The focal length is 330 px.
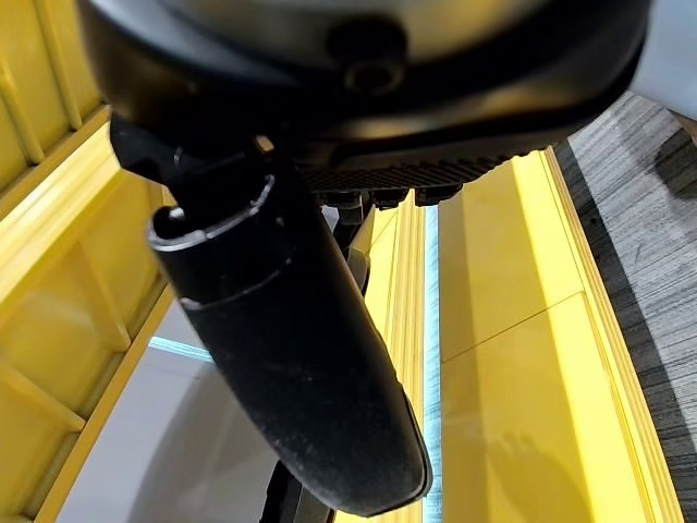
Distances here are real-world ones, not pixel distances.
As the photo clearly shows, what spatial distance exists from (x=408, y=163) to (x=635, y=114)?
122.6cm

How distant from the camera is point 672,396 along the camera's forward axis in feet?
2.088

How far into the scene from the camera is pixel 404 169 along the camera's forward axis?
0.215 feet

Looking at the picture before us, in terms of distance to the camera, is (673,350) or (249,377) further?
(673,350)

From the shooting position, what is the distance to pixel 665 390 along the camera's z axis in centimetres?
64.9

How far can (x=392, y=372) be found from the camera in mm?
77

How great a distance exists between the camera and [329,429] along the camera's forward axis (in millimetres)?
68

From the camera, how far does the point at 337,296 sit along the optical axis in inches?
2.43

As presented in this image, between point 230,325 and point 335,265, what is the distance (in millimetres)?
22

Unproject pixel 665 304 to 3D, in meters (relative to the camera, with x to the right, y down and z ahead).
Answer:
(0.674, 0.068, 0.697)

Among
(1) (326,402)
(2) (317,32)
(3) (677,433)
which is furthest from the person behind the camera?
(3) (677,433)

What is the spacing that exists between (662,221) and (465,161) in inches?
38.85

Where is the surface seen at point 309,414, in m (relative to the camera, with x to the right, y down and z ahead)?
(-0.008, 0.028, 0.065)

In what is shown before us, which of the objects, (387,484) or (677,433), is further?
(677,433)

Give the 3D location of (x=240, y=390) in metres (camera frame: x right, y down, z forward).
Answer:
(-0.021, 0.023, 0.063)

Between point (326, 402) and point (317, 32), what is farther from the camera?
point (326, 402)

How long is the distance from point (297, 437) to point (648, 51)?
0.595 meters

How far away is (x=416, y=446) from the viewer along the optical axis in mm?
82

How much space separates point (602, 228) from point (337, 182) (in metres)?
1.095

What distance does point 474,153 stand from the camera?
2.43 inches

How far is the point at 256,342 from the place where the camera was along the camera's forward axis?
0.058 m

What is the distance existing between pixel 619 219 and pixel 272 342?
1095 millimetres

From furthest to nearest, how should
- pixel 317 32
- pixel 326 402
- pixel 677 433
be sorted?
1. pixel 677 433
2. pixel 326 402
3. pixel 317 32
